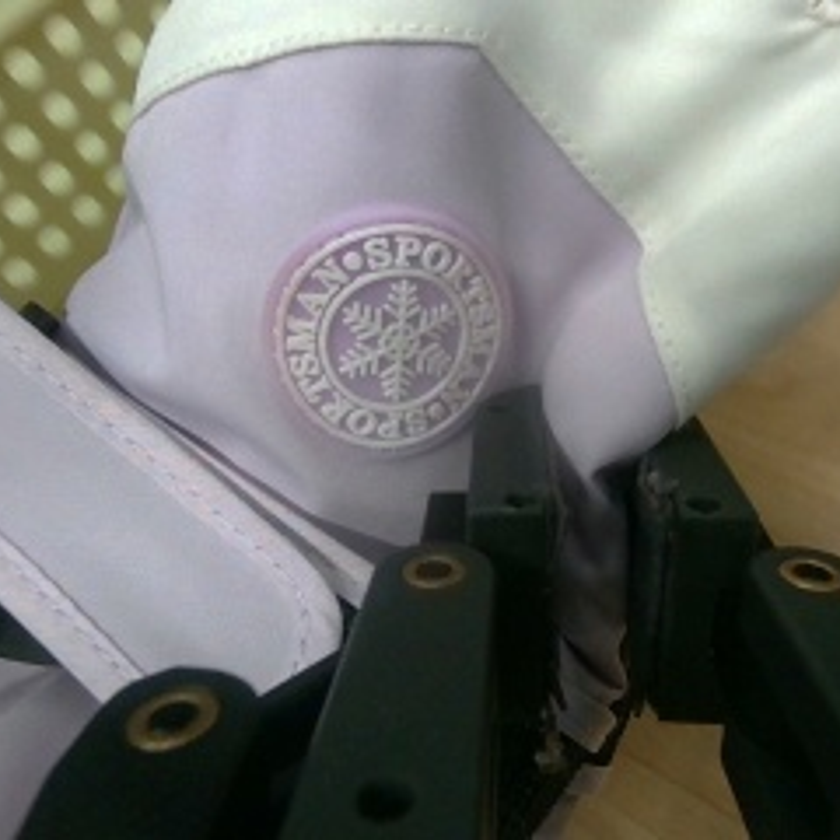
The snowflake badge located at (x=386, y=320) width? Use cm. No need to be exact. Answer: 3 cm.
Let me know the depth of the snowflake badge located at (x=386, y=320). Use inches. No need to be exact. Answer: 4 in.
